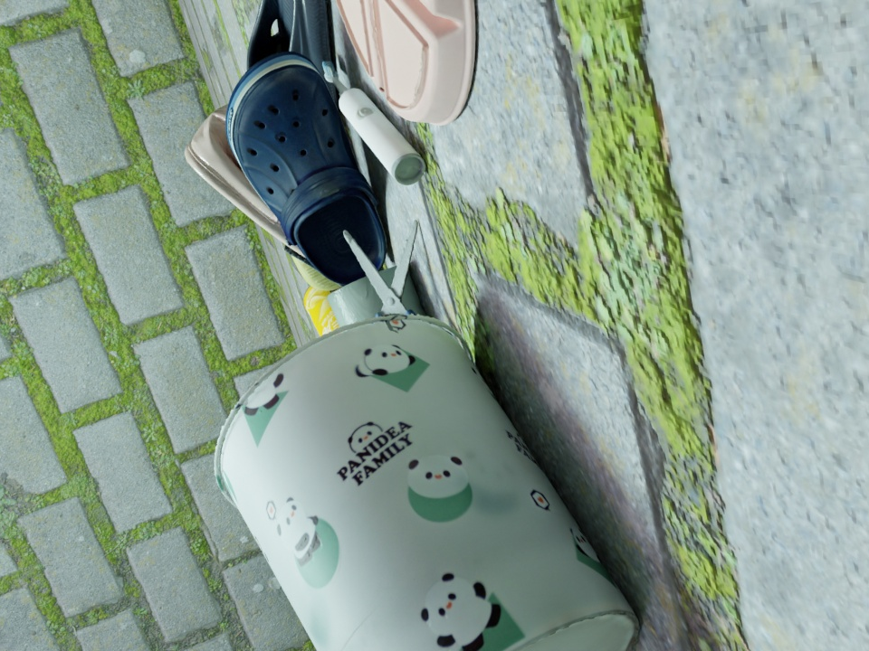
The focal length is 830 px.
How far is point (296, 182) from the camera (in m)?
0.73
